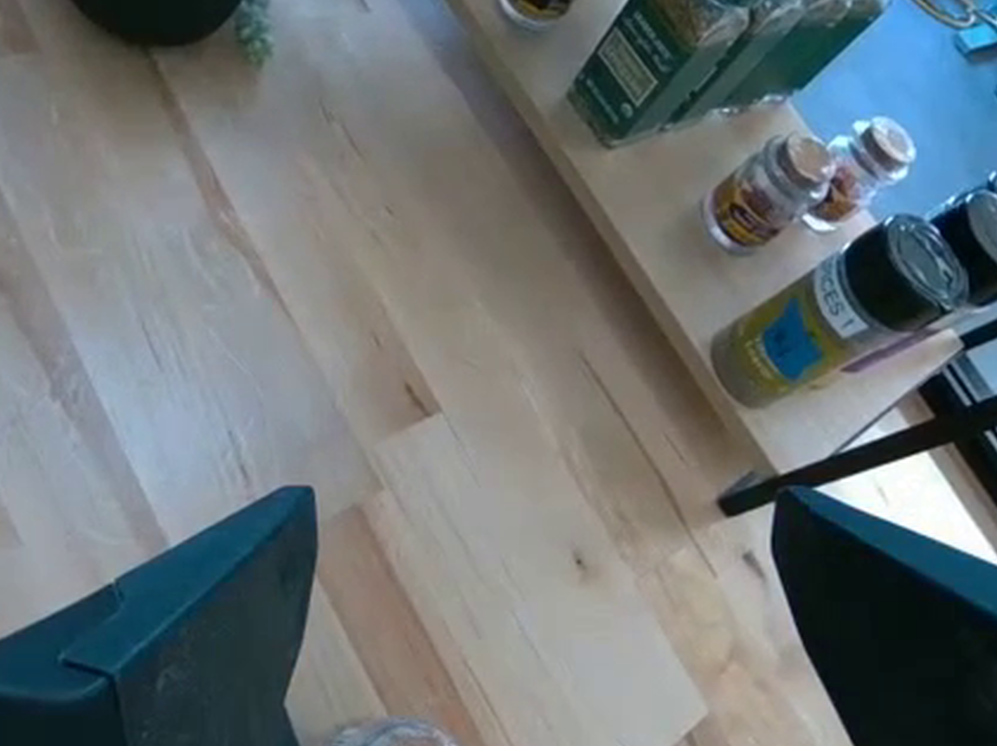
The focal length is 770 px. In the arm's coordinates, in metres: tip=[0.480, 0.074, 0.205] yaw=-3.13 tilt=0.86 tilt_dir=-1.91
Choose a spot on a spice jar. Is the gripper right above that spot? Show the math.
Spice jar: at (770, 190)
Where the gripper would land: (299, 653)
Error right in the picture ≈ 0.199 m
Error up in the picture ≈ 0.218 m
Picture right, in the arm's axes = (cos(yaw), sin(yaw)) = (cos(-3.13), sin(-3.13)) = (-1.000, -0.012)
Picture up, in the arm's axes = (-sin(yaw), cos(yaw)) = (0.012, -1.000)
Move = error right · picture right + error up · picture up = 0.199 · (-1.000, -0.012) + 0.218 · (0.012, -1.000) = (-0.196, -0.220) m
New position = tip + move = (0.480, 0.074) + (-0.196, -0.220) = (0.284, -0.146) m
Distance to move = √((-0.196)² + (-0.220)²) = 0.295 m
Lined up (within 0.02 m)? 0.295 ≥ 0.02, so no
